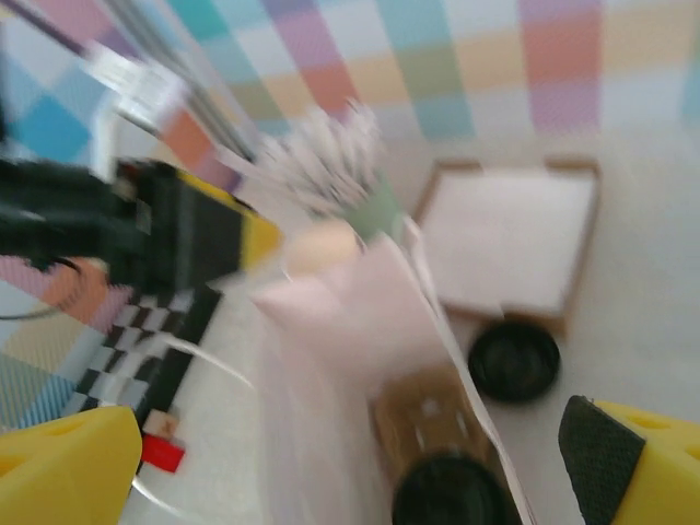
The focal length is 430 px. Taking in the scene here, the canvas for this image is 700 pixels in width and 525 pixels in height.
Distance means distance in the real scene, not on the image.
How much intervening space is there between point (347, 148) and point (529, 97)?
1.017 ft

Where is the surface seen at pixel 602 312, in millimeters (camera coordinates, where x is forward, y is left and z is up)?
(457, -276, -52)

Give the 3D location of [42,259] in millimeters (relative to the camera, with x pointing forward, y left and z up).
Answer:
(239, 170, 2)

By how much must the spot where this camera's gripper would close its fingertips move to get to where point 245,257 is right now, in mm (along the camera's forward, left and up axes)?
(154, 58, 39)

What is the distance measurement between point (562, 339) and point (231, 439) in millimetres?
423

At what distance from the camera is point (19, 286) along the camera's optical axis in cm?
62.6

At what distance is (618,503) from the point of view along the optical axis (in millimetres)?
75

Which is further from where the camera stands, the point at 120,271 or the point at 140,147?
the point at 140,147

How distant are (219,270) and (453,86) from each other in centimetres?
53.0

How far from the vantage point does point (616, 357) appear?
0.43 metres

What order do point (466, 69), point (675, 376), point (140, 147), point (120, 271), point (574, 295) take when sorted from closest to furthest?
point (120, 271), point (675, 376), point (574, 295), point (466, 69), point (140, 147)

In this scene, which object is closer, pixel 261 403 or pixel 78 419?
pixel 78 419

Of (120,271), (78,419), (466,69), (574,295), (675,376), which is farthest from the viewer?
(466,69)

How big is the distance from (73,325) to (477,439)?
2.105 feet

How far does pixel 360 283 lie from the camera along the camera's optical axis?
32.1cm

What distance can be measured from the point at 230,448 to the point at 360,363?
0.26 m

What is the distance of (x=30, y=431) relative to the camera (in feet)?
0.25

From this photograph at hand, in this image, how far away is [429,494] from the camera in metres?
0.32

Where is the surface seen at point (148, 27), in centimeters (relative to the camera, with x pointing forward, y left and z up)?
(74.1, 34.2, 41.1)

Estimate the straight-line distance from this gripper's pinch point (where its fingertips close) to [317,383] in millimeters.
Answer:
277

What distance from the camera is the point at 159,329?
0.68 m

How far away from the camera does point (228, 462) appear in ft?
1.78

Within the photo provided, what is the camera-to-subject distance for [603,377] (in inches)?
16.62

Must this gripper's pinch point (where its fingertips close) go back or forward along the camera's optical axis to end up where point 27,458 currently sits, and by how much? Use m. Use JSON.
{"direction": "back", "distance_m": 0.026}

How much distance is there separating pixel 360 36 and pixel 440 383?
0.49m

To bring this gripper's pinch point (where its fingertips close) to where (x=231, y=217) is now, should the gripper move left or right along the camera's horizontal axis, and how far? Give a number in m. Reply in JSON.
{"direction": "left", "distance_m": 0.063}

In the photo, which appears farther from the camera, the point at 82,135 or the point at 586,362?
the point at 82,135
